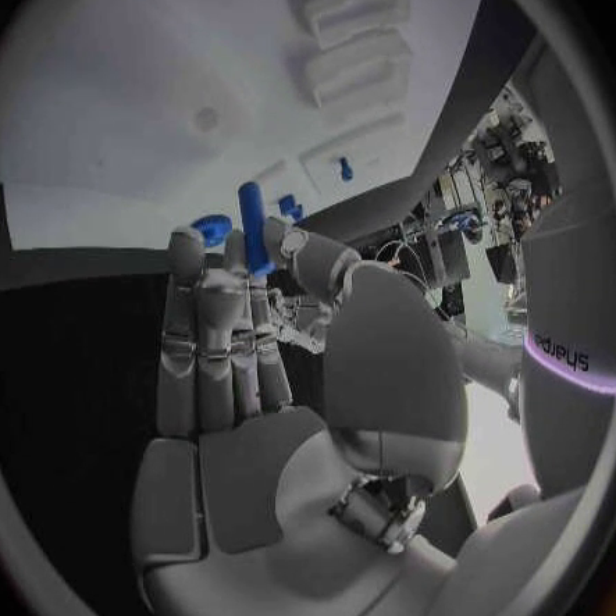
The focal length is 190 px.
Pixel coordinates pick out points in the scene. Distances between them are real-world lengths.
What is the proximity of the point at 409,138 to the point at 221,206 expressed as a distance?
238 millimetres

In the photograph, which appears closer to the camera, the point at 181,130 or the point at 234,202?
the point at 181,130

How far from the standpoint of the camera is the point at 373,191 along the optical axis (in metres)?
0.309

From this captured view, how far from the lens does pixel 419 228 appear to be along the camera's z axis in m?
1.106

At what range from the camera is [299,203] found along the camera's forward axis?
265 mm

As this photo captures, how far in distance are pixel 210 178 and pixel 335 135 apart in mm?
124

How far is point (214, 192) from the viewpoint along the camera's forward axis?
168 mm

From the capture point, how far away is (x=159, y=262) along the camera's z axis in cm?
26.1

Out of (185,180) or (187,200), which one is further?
(187,200)

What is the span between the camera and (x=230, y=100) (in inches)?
3.27

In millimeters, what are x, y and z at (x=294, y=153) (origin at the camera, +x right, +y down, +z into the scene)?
(-12, -121, 158)

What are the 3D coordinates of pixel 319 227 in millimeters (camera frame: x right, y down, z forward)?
(28, -156, 434)

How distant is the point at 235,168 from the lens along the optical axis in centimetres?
14.9

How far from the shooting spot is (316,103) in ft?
0.351

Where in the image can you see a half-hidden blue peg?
(253,224)

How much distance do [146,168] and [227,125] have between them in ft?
0.230

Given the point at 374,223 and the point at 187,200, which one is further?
the point at 374,223

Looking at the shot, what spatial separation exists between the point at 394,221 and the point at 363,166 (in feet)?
1.533
